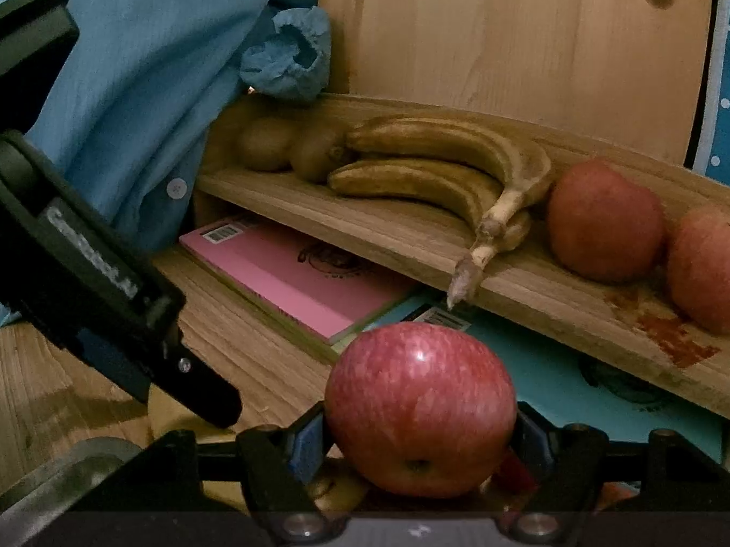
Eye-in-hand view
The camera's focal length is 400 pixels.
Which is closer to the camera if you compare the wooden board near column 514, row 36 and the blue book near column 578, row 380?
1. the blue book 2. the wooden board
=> 1. the blue book
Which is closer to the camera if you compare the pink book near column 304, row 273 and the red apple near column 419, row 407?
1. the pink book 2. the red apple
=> 2. the red apple
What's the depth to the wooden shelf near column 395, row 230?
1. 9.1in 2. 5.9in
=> 1. 9.1in
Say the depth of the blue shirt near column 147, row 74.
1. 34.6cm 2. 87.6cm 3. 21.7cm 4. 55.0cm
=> 3. 21.7cm
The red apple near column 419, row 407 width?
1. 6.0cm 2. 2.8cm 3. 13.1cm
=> 1. 6.0cm
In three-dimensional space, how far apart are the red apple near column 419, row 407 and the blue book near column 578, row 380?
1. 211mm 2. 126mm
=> 2. 126mm
